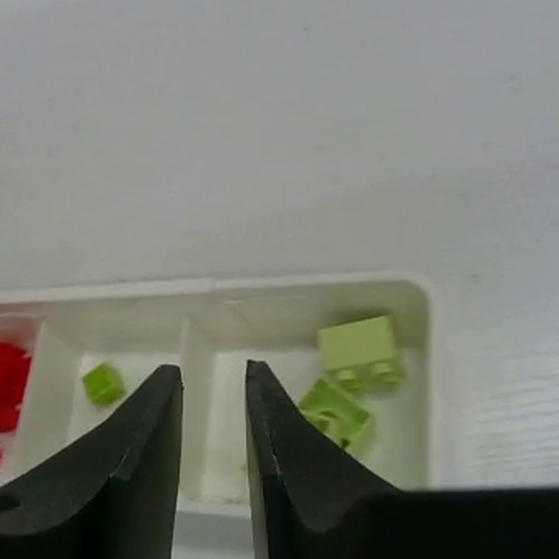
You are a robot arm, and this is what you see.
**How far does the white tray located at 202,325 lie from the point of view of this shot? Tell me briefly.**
The white tray sits 324 mm from the camera.

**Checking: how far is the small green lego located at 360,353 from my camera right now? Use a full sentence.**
Relative to the camera, the small green lego located at 360,353 sits at a depth of 283 mm.

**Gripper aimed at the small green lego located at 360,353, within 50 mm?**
No

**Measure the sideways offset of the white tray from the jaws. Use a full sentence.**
The sideways correction needed to align the end effector with the white tray is 11 mm to the left.

